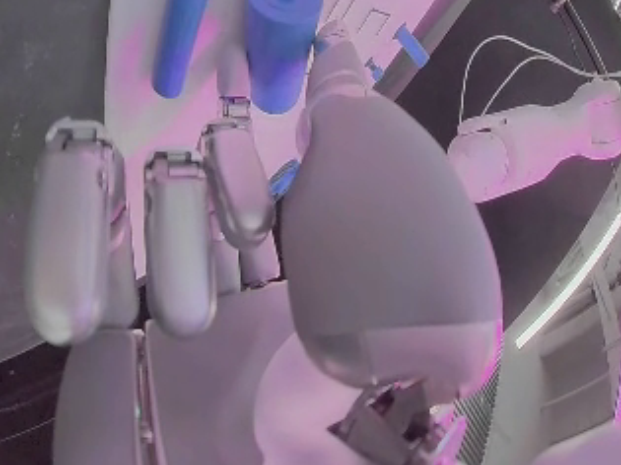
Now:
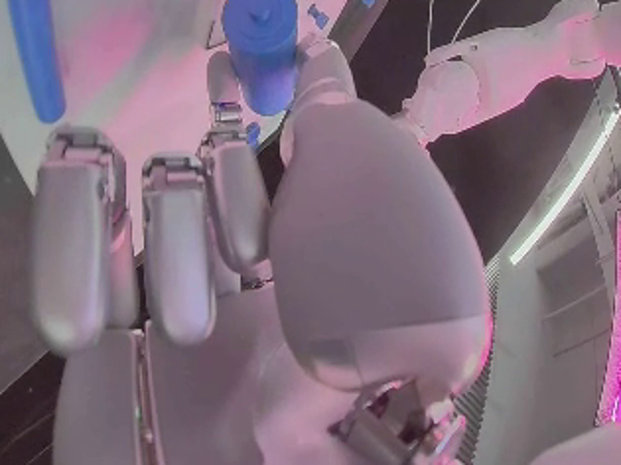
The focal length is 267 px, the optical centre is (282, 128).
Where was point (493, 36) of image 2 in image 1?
[521, 112]
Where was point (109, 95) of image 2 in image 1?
[201, 90]
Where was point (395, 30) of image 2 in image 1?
[425, 98]
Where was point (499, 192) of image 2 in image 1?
[512, 270]
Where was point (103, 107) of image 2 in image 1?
[192, 99]
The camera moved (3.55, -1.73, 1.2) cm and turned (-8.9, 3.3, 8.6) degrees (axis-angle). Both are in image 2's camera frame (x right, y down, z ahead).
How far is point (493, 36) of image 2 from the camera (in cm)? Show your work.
Match in image 1: (521, 112)
Lens distortion: too large to triangulate
Depth ≈ 33.1 cm
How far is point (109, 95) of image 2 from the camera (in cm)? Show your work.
Match in image 1: (201, 90)
Lens distortion: too large to triangulate
Depth ≈ 12.5 cm
